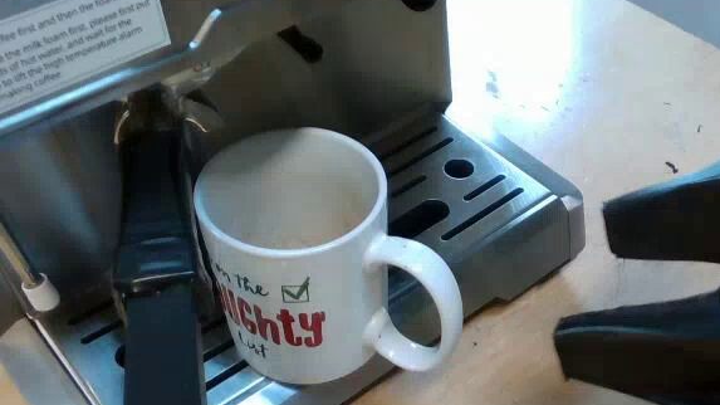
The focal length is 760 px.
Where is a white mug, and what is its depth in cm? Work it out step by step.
Pixel: (292, 201)
Edge pixels: (293, 130), (360, 366)
Size in the image = sqrt((360 - 293)**2 + (366 - 130)**2) = 245 px
Actual size ~ 11.6 cm
Depth = focal length * actual size / size in the image = 760 * 11.6 / 245 = 36.0 cm
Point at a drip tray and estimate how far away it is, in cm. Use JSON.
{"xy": [504, 220], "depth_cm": 44.6}
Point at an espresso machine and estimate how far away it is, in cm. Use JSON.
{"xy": [127, 88], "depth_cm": 23.3}
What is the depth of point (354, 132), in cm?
47.4
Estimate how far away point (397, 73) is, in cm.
47.0
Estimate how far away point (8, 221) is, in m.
0.34
